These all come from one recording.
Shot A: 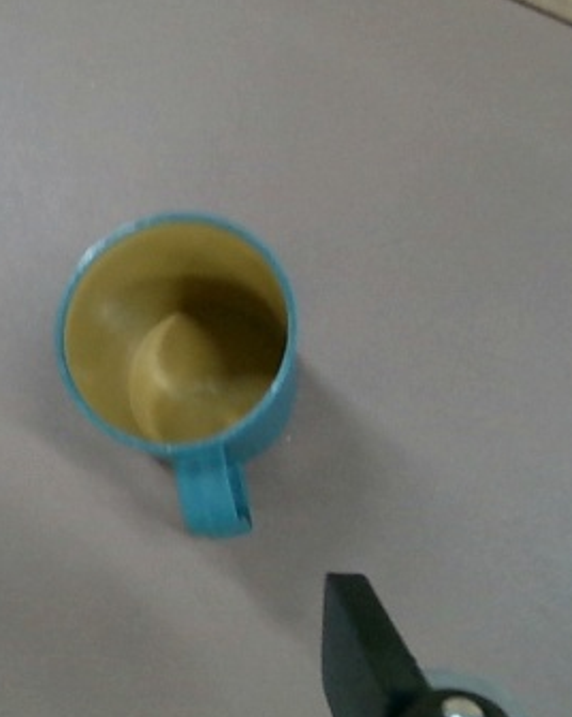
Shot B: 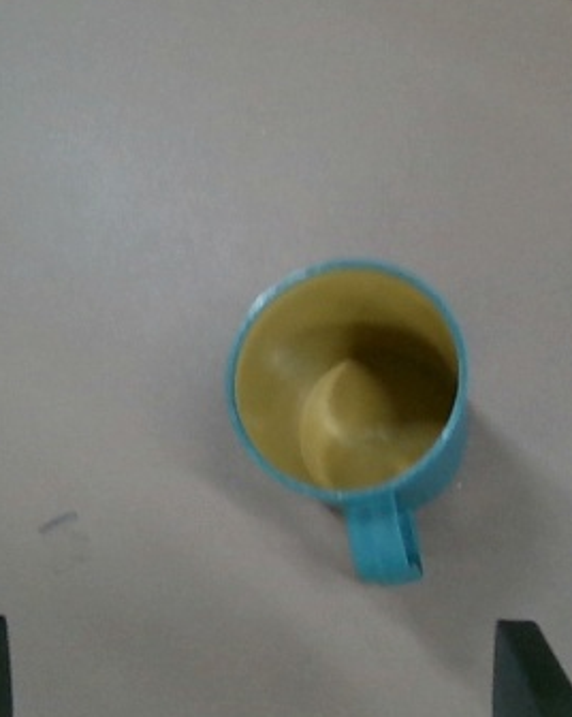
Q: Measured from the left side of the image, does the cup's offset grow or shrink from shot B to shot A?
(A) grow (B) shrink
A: (B)
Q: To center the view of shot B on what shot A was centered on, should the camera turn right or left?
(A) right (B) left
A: (A)
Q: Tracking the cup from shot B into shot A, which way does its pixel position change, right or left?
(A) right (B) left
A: (B)
